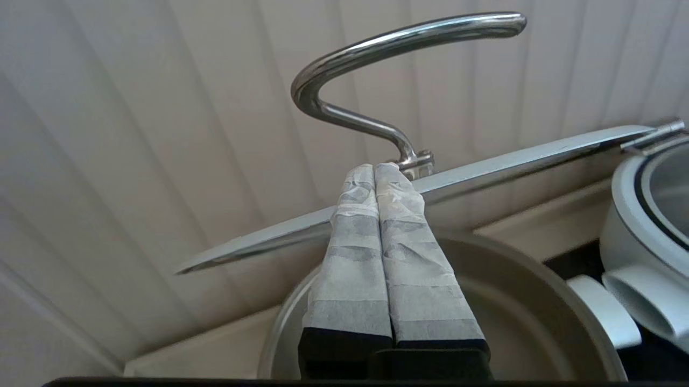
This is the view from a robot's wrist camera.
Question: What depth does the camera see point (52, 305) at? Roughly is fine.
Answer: approx. 42 cm

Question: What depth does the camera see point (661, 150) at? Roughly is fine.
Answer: approx. 40 cm

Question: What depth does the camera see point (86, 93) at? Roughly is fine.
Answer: approx. 31 cm

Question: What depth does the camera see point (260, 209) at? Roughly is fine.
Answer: approx. 43 cm

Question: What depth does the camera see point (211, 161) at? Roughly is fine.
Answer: approx. 38 cm

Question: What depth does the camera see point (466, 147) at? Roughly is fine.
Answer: approx. 46 cm

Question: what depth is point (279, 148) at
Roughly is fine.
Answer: approx. 39 cm

